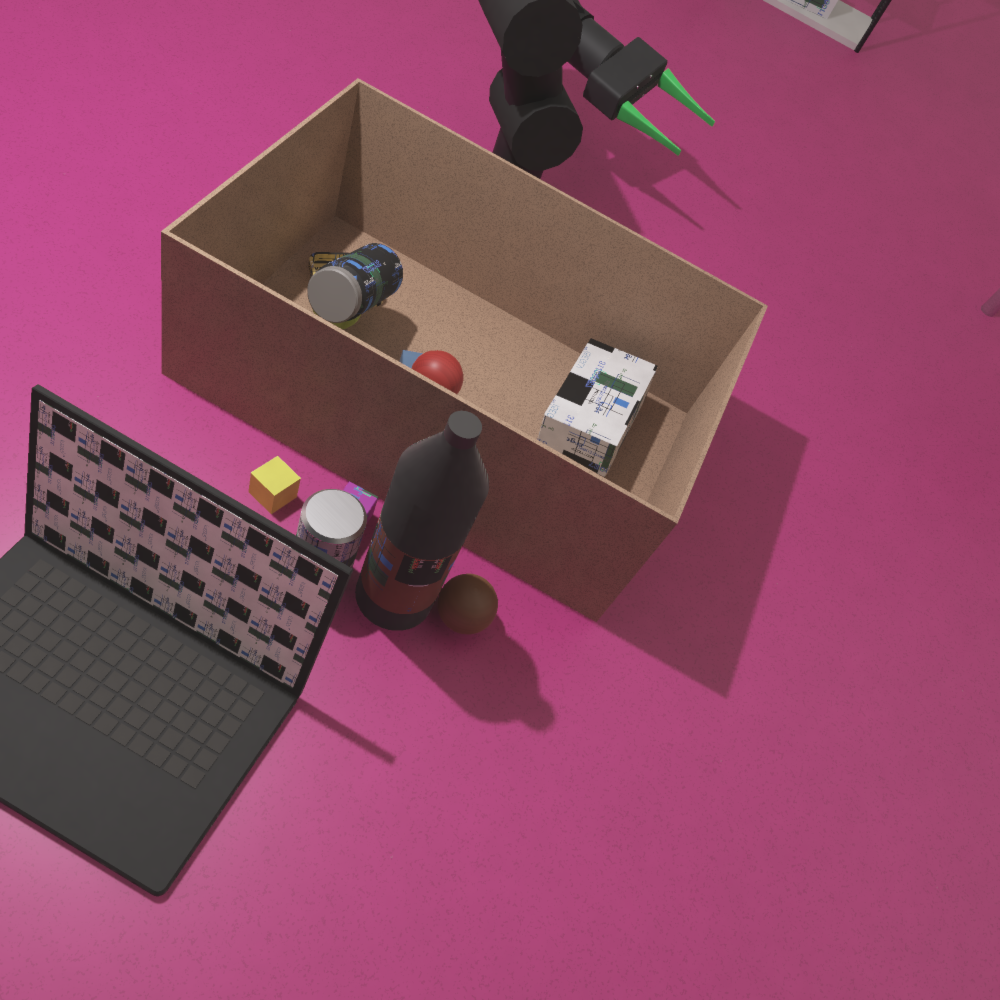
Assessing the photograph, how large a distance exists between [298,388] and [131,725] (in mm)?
389

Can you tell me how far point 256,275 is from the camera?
3.949ft

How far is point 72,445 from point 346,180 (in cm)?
63.8

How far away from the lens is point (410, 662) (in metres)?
0.994

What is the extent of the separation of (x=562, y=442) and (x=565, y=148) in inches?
17.41

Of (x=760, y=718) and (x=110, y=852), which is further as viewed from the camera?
(x=760, y=718)

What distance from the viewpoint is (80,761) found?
0.833 meters

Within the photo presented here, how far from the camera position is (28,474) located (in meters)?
0.880

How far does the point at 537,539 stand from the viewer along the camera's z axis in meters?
1.030

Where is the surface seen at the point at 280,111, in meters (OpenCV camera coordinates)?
(-0.347, -0.613, 1.457)

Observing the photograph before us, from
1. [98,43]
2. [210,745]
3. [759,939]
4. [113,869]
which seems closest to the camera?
[113,869]

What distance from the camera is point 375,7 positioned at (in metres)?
1.708

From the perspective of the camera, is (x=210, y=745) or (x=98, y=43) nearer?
(x=210, y=745)

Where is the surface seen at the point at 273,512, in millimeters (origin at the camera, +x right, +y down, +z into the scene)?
(-257, 14, 1048)

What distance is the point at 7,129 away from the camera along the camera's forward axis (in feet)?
4.145

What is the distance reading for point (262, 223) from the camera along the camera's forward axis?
1.138 m

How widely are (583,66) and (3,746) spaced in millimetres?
1241
